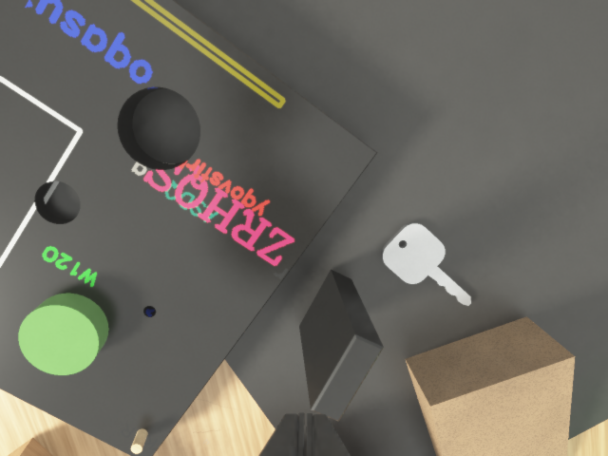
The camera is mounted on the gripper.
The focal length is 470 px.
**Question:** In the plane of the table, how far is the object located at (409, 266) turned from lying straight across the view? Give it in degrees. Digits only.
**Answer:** 42

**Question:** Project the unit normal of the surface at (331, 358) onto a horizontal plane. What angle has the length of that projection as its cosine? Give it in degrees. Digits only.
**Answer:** 0

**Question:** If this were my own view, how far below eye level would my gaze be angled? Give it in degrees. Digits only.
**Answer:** 75

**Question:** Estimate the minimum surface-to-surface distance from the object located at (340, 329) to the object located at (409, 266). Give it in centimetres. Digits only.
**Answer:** 2

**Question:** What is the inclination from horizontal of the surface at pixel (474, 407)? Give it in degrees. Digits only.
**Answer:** 20

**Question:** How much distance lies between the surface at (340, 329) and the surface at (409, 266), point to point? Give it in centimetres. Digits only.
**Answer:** 6

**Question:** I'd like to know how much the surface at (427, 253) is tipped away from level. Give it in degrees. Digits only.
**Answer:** 0

